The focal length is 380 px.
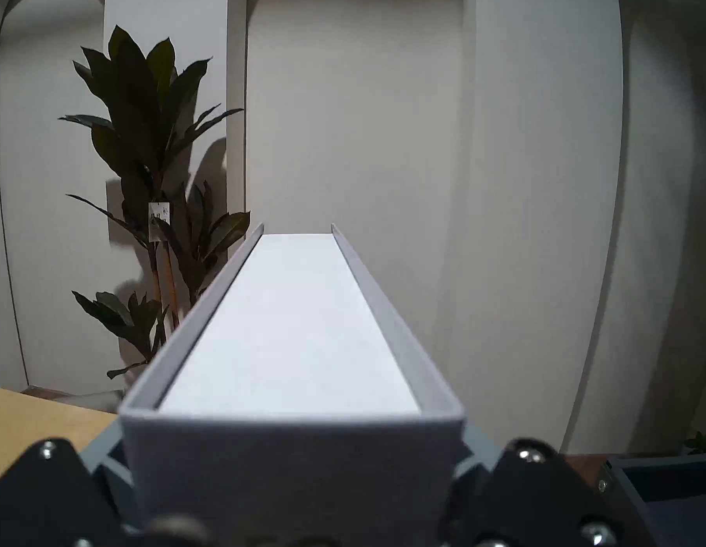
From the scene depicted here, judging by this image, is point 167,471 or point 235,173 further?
point 235,173

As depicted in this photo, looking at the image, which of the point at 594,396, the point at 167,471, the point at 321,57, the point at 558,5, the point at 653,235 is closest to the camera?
the point at 167,471

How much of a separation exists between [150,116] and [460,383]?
4.401ft

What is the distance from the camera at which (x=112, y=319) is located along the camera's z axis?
3.717ft

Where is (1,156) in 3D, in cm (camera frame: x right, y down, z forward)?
(-167.0, -57.6, 144.3)

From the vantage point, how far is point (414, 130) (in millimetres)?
1374

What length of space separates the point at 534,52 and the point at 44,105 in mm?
1951

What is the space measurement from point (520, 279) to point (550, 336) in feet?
0.776

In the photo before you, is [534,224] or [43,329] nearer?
[534,224]

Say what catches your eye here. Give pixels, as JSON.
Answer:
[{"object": "taller book", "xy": [293, 323]}]

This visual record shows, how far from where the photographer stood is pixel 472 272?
1298 mm

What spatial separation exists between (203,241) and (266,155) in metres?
0.427

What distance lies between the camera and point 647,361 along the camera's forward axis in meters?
1.529

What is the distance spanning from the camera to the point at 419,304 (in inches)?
59.69

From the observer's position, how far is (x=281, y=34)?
4.324 ft

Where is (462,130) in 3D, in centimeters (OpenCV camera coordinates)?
(38.1, -49.1, 131.3)

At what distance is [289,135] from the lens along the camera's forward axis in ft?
4.600

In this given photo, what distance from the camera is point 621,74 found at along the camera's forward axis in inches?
44.42
